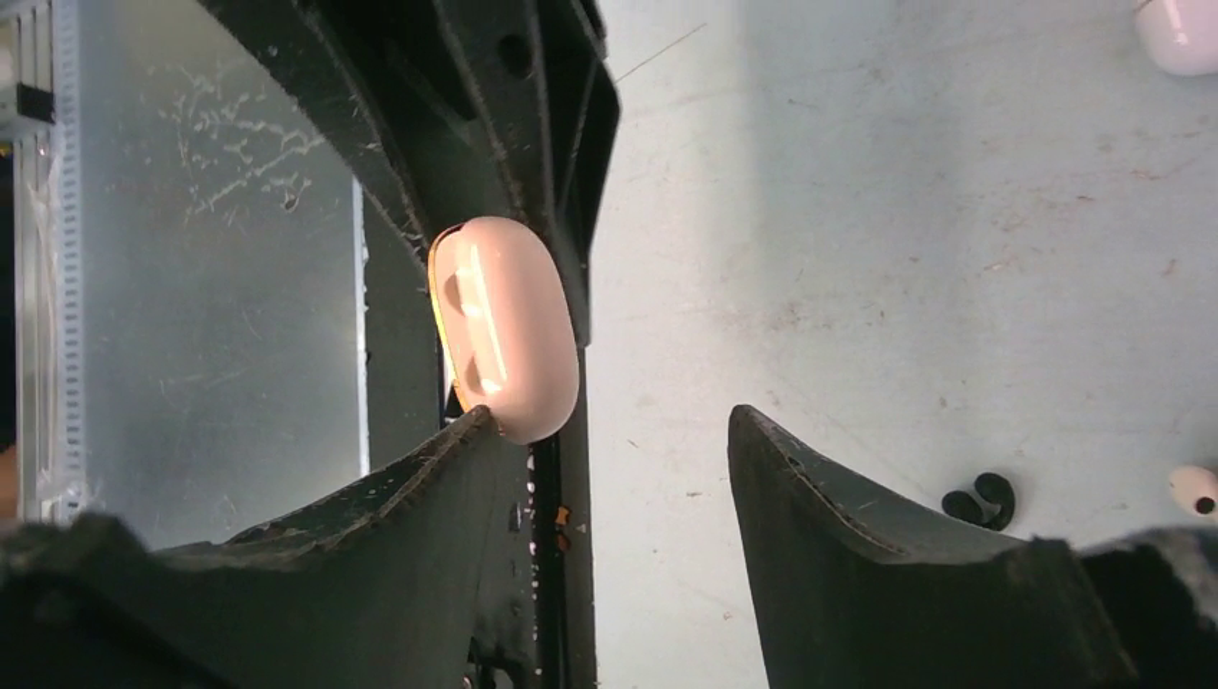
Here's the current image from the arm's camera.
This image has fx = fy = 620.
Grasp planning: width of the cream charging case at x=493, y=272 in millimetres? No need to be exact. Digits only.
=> 32
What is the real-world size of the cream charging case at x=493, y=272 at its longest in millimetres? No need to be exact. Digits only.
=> 56
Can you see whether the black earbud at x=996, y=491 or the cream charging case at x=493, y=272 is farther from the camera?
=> black earbud
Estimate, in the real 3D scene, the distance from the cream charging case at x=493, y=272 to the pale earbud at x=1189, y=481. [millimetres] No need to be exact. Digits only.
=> 247
